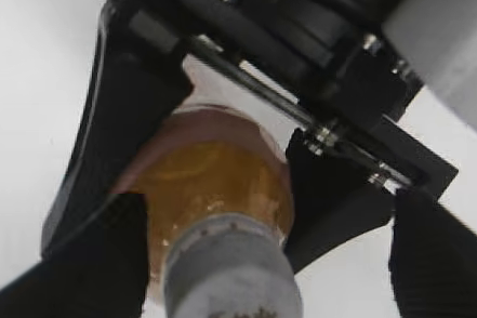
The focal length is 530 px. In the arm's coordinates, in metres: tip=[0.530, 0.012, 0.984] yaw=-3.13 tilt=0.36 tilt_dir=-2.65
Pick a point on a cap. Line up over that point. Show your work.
Cap: pixel (234, 300)
Spot straight below the gripper: (274, 233)
Gap right in the image ≈ -0.014 m
Gap up in the image ≈ -0.003 m
Image right, in the arm's axes = (cos(yaw), sin(yaw)) = (cos(-3.13), sin(-3.13)) = (-1.000, -0.012)
Image up, in the arm's axes = (-sin(yaw), cos(yaw)) = (0.012, -1.000)
Move = gap right × image right + gap up × image up = -0.014 × (-1.000, -0.012) + (-0.003) × (0.012, -1.000) = (0.014, 0.003) m
Target = tip + move = (0.530, 0.012) + (0.014, 0.003) = (0.544, 0.015) m
Length of the move = √(0.014² + 0.003²) = 0.014 m
Lined up already (within 0.02 m)? 0.014 < 0.02, so yes
